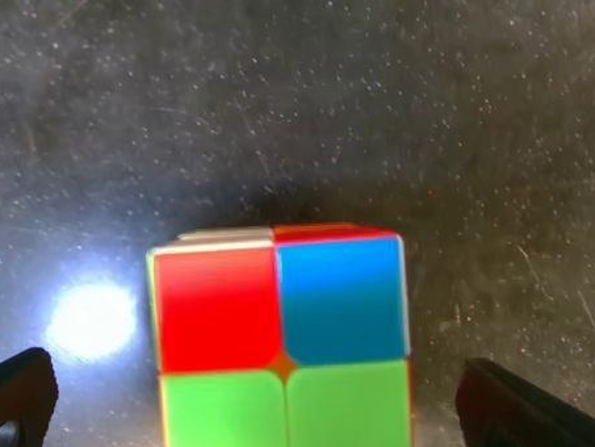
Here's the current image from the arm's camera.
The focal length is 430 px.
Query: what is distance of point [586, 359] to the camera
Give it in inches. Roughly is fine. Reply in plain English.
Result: The depth of point [586, 359] is 6 inches.
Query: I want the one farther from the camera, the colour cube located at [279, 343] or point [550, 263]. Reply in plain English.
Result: Of the colour cube located at [279, 343] and point [550, 263], the one with the larger depth is point [550, 263].
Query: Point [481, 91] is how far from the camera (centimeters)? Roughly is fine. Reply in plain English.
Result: Seen from the camera, point [481, 91] lies at a depth of 14 centimeters.
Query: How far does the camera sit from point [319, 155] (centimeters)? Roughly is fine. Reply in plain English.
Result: The range from the camera to point [319, 155] is 13 centimeters.
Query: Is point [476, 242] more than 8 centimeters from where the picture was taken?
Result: Yes.
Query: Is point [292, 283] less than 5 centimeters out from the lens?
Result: No.
